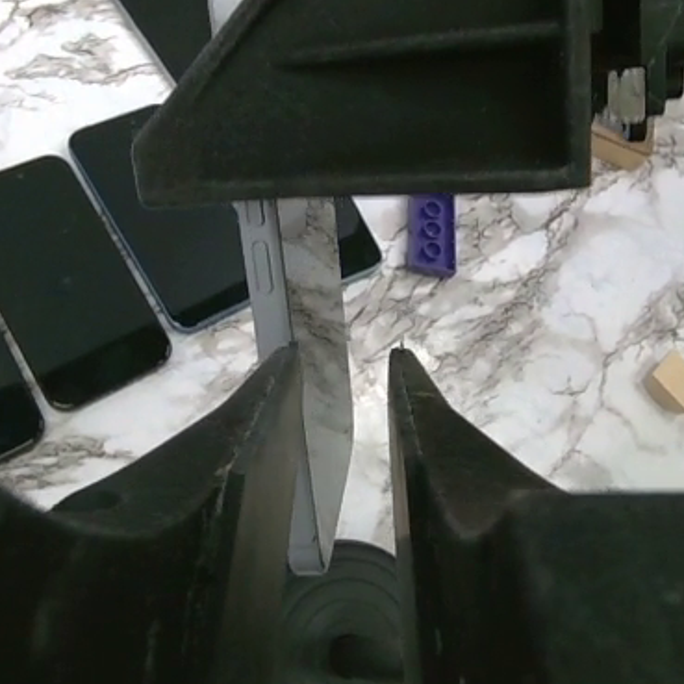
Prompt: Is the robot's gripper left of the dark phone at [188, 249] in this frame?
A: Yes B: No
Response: B: No

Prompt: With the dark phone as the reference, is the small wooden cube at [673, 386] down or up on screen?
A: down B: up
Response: A: down

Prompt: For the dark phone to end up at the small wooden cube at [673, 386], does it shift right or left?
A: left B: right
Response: B: right

